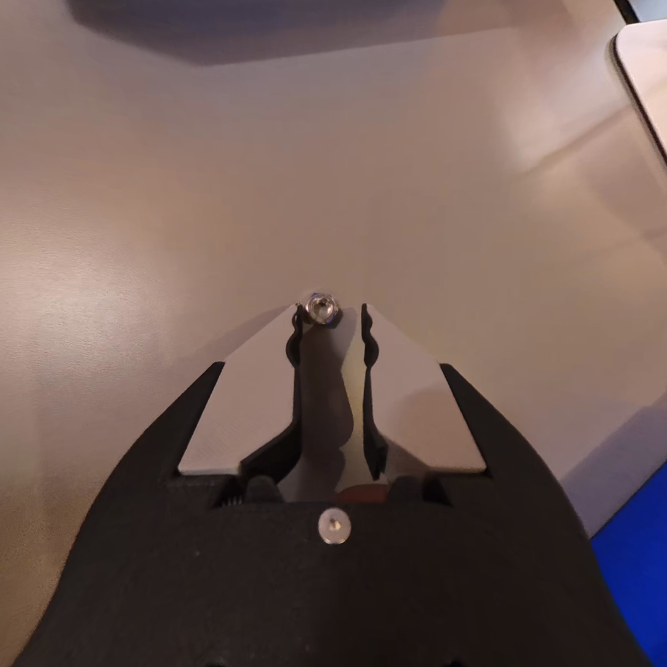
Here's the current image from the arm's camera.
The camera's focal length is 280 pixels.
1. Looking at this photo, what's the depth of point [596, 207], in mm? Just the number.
215
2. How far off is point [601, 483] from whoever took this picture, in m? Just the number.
0.182
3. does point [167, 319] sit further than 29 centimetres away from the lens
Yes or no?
No
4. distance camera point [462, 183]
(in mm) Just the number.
193
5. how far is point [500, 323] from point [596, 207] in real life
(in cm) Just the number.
13.3
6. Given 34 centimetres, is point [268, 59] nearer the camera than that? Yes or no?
Yes
